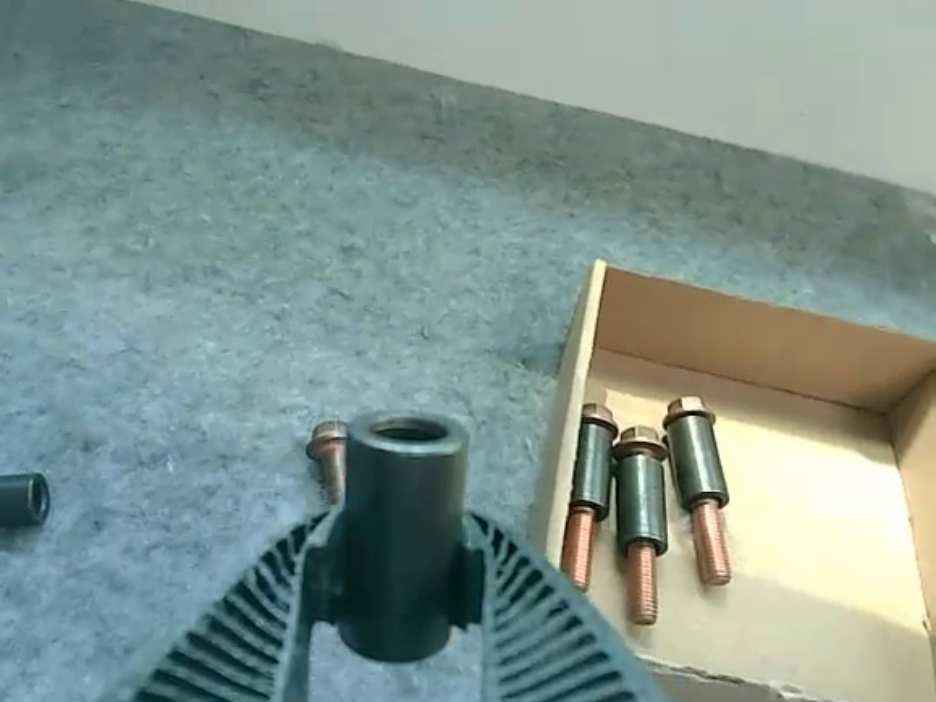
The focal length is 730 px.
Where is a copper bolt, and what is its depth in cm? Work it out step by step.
Location: (642, 594)
Opposite edges: (642, 541), (642, 625)
Apparent size = 625 - 541 = 84 px
Real size ≈ 2.9 cm
Distance = focal length · real size / apparent size = 730 · 2.9 / 84 = 25.2 cm
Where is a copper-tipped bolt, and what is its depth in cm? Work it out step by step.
Location: (327, 448)
Opposite edges: (324, 493), (327, 421)
Apparent size = √((327 - 324)² + (493 - 421)²) = 72 px
Real size ≈ 2.7 cm
Distance = focal length · real size / apparent size = 730 · 2.7 / 72 = 27.4 cm
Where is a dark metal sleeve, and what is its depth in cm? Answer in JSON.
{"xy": [10, 500], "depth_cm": 24.6}
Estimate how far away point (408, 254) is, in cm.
35.9
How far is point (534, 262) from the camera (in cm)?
36.5
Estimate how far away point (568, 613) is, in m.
0.097
